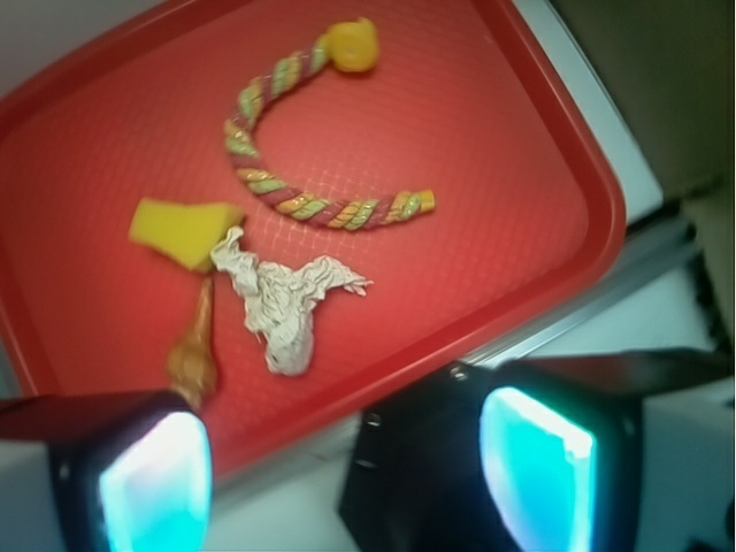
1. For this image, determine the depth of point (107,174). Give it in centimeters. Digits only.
25.0
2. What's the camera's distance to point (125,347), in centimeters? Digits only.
24.3
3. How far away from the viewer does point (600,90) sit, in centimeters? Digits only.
26.2
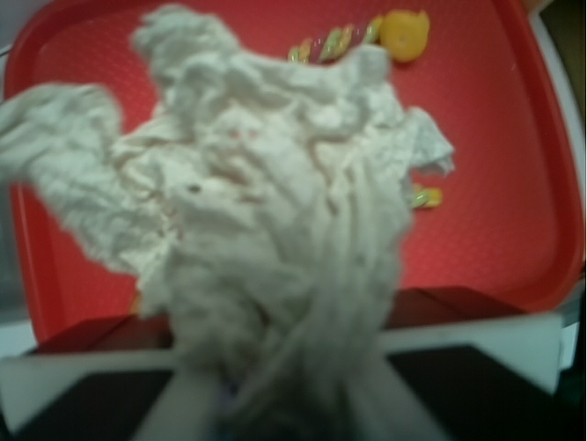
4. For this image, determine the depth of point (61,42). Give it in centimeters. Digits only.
21.0
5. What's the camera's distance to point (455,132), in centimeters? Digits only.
21.3
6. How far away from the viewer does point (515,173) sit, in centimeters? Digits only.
21.3
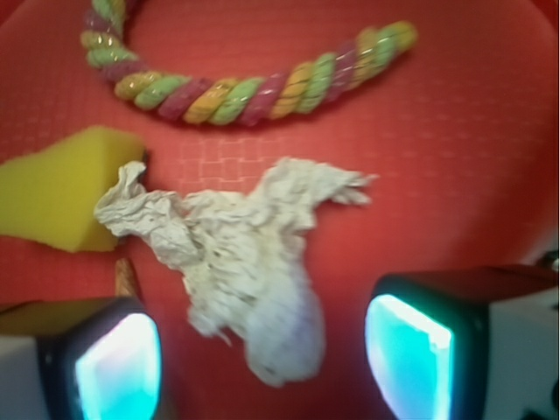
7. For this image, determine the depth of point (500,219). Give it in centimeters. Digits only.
11.2
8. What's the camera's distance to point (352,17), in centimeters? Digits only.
12.6
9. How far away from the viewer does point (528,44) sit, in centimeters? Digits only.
12.0
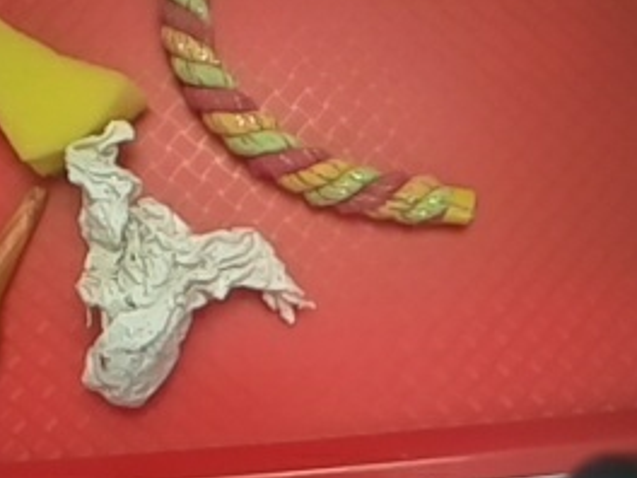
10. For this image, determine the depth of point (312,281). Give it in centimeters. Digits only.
28.7
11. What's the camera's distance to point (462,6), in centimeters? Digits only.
30.4
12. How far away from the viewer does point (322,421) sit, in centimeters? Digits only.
28.1
